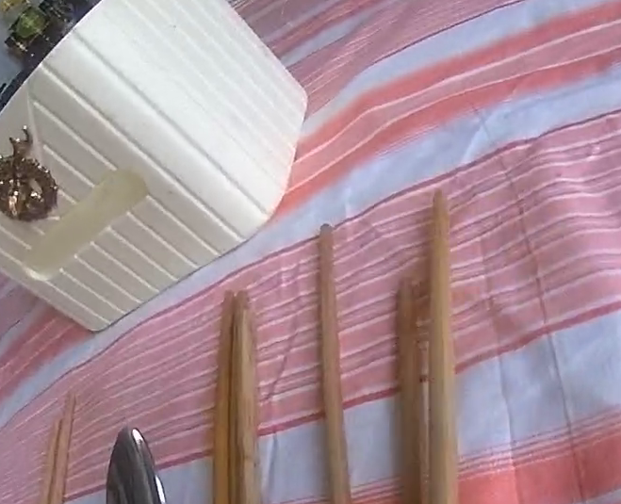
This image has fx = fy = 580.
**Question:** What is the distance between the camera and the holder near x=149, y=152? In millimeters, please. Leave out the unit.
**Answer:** 226

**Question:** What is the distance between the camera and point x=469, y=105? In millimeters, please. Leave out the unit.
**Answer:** 218

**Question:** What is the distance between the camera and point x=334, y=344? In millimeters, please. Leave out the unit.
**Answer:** 180

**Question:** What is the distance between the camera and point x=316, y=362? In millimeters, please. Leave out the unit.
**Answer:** 182

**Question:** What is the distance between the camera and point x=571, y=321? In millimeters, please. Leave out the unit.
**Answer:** 132

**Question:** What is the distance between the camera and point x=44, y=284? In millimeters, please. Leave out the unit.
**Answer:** 285

